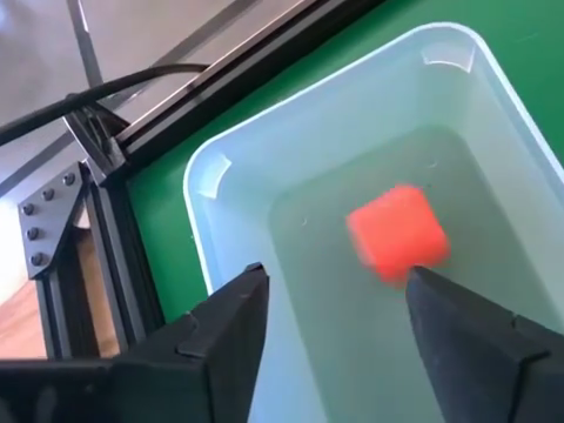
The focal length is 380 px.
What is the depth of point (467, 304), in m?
0.078
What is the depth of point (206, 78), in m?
0.244
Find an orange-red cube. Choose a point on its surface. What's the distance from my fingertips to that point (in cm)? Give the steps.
Where the fingertips would meet: pixel (339, 281), depth ≈ 11.0 cm
Orange-red cube: pixel (397, 230), depth ≈ 16.0 cm
Ahead = object depth - fingertip depth = 16.0 - 11.0 = 5.0 cm
Right of the fingertips ≈ 2.9 cm
Down from the fingertips ≈ -1.2 cm
Total distance = sqrt(ahead^2 + right^2 + down^2) = sqrt(5.0^2 + 2.9^2 + (-1.2)^2) = 5.9 cm
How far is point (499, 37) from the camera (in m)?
0.196
